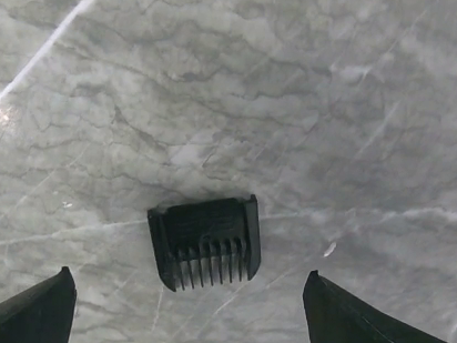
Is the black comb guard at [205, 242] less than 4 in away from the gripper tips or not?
yes

